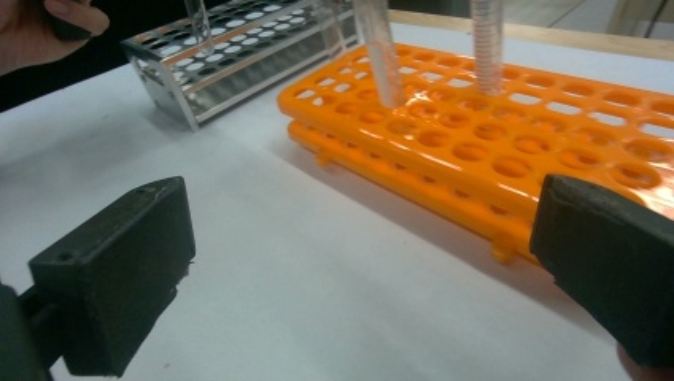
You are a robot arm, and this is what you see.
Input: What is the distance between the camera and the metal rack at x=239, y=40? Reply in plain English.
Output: Approximately 359 mm.
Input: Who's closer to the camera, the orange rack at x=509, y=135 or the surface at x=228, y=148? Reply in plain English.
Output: Going with the orange rack at x=509, y=135.
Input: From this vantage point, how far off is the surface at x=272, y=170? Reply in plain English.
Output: It's about 278 mm away.
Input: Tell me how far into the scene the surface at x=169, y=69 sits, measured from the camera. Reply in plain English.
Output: I'd estimate 300 mm.
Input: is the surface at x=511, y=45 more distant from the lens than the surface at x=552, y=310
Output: Yes
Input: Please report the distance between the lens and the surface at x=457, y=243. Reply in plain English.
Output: Around 201 mm.
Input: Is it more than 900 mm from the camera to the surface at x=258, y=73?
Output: No
